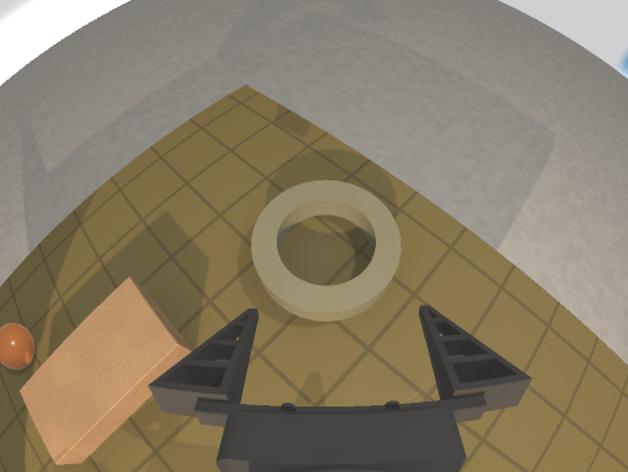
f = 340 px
[INFO] TCP centering move for the roll of tape seen at <329, 204> (cm): left: 0.6; up: 0.6
[INFO] finger alignment to the box seen at <102, 373> (cm): left: 16.6; down: 6.2
[INFO] the ball seen at <16, 347> horizontal side vs hand: left
